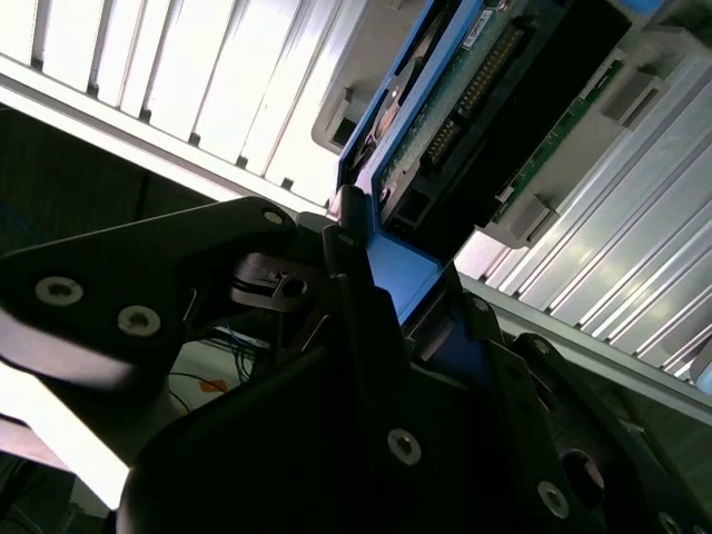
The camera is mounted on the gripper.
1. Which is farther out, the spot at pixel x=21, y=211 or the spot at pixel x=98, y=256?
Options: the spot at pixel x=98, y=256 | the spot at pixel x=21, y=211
the spot at pixel x=21, y=211
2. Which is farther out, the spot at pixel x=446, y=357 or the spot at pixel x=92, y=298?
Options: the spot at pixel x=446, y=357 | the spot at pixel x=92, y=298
the spot at pixel x=446, y=357
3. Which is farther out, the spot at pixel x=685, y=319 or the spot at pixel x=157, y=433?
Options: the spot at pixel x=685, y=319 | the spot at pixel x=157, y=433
the spot at pixel x=685, y=319
